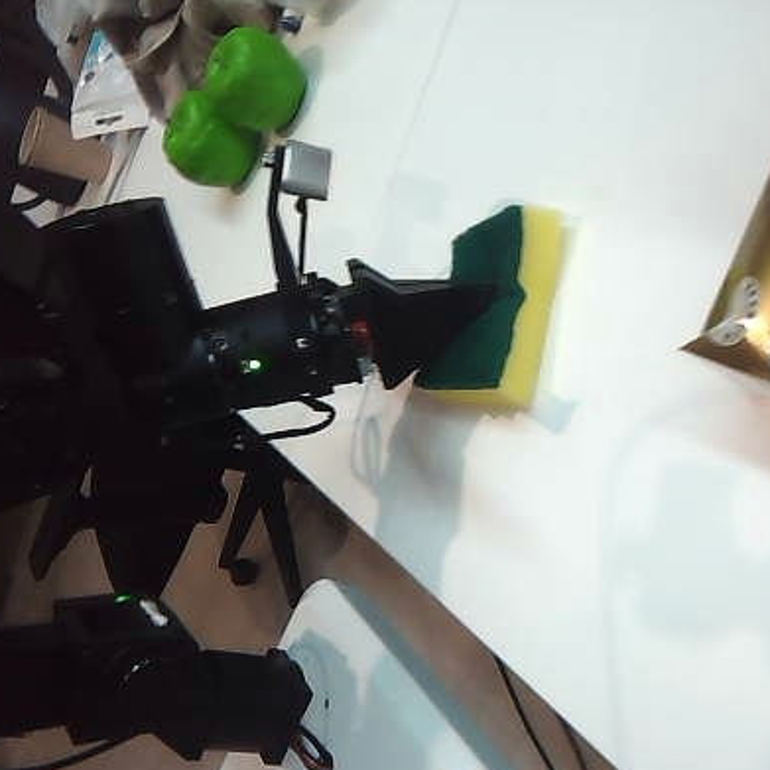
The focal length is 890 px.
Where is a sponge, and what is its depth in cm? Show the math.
Pixel: (513, 253)
Edges: (471, 404), (513, 207)
Apparent span = √((513 - 471)² + (404 - 207)²) = 201 px
Actual span ≈ 10.9 cm
Distance = focal length · actual span / apparent span = 890 · 10.9 / 201 = 48.3 cm
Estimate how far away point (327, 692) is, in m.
0.564
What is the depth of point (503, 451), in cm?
47.8
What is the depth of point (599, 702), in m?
0.394
